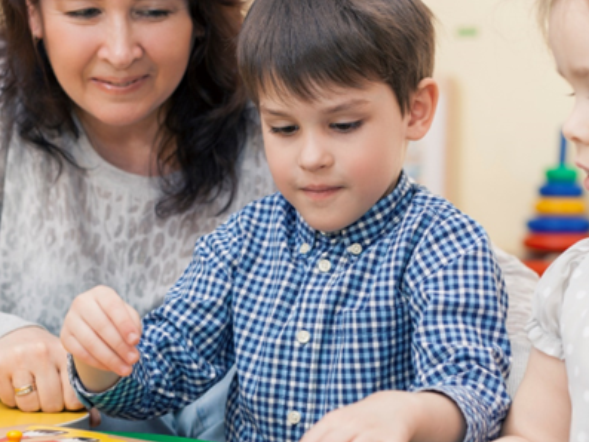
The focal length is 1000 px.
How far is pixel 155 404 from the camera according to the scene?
3.41 ft

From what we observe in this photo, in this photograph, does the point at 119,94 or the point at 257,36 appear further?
the point at 119,94

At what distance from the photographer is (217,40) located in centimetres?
139

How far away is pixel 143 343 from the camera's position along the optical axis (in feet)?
3.42

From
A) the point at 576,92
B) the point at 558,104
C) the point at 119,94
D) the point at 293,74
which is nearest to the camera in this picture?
the point at 576,92

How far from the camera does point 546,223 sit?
305 cm

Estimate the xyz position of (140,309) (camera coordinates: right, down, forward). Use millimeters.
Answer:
(-212, 121, 1397)

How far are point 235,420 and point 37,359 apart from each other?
8.5 inches

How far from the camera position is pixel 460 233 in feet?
3.20

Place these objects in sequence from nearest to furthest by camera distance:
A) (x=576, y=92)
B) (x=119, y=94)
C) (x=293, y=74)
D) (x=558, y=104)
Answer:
(x=576, y=92) → (x=293, y=74) → (x=119, y=94) → (x=558, y=104)

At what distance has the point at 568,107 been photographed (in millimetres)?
3170

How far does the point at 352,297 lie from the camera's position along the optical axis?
101 centimetres

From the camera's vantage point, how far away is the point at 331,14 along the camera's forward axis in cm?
97

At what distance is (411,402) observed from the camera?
79cm

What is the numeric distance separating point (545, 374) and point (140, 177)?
0.75 meters

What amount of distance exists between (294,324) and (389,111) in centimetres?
24

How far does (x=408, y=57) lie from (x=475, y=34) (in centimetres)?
242

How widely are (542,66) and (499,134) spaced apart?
263 mm

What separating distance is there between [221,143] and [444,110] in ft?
6.51

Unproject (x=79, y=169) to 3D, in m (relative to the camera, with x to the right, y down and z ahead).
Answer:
(-0.30, -0.07, 1.42)

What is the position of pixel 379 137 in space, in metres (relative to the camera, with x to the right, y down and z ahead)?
(0.08, -0.08, 0.98)

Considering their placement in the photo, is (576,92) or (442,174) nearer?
(576,92)

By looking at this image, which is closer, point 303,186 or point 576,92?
point 576,92
